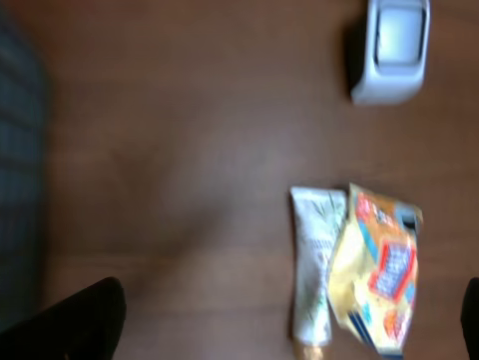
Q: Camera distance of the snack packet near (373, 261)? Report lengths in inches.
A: Maybe 16.8 inches.
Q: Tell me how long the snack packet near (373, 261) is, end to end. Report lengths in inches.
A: Around 7.4 inches long.
